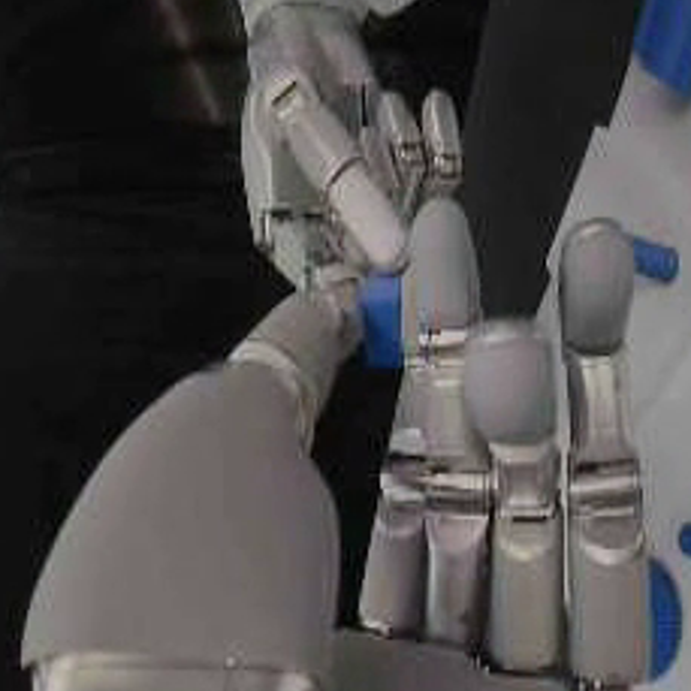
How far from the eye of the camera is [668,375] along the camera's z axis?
183 mm

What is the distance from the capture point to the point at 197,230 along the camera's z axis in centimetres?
112.1

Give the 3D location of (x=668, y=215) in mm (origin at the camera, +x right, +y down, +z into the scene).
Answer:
(183, -64, 188)

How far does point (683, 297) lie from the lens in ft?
0.574

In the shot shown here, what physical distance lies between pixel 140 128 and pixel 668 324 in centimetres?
129.4

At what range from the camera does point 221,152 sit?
114.5cm

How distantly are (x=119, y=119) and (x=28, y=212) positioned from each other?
1.386 feet

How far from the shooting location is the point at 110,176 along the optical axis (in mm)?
1168

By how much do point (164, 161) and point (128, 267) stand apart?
30.6cm

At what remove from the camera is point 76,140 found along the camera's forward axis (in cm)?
108.3

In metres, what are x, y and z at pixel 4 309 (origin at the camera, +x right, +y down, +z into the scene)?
(-0.938, -0.104, 0.905)

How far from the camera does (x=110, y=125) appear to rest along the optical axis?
1.064 meters

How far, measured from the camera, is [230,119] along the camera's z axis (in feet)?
3.558

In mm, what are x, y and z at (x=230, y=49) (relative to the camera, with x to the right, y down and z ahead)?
(-296, -623, 958)

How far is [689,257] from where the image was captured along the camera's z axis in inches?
6.78

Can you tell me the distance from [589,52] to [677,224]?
17.0 centimetres
